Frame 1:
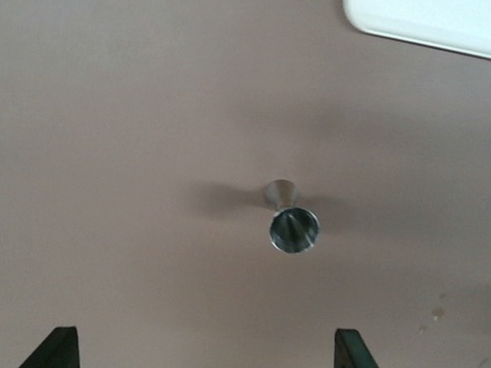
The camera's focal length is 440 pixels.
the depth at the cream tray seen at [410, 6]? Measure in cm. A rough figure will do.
Approximately 47 centimetres.

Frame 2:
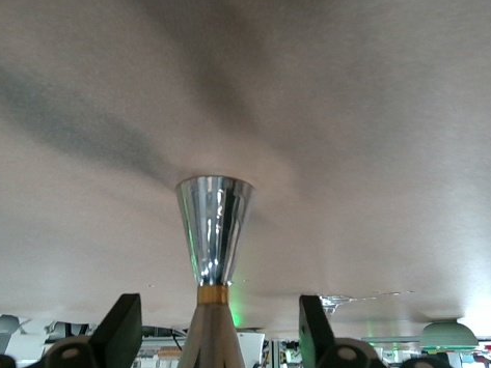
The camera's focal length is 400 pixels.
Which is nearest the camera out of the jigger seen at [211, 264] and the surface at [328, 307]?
Should be the jigger seen at [211, 264].

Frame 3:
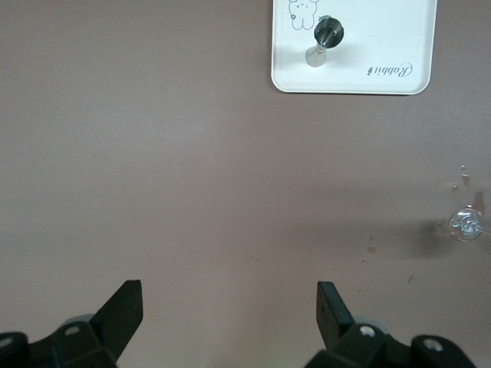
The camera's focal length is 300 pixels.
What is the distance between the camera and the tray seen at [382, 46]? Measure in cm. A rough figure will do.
About 57 centimetres from the camera.

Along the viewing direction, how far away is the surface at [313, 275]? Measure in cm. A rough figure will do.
63 centimetres.

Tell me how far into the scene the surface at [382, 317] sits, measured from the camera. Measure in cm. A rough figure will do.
Around 64 centimetres.

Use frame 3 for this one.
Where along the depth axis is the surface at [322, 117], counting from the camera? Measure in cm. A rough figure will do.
Around 60 centimetres.

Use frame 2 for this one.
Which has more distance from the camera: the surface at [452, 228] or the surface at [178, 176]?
The surface at [452, 228], I'd say.

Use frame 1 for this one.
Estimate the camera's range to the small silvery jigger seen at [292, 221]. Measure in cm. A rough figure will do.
About 41 centimetres from the camera.

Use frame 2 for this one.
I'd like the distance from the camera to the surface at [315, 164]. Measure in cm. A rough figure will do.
I'd estimate 18 centimetres.

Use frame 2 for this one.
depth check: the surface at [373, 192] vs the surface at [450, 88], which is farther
Probably the surface at [373, 192].

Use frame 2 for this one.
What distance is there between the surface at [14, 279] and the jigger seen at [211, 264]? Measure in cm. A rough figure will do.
Looks like 34 centimetres.

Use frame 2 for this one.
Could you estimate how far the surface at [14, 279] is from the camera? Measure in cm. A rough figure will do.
Somewhere near 43 centimetres.

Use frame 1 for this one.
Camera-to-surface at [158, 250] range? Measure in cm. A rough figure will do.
53 centimetres or so.

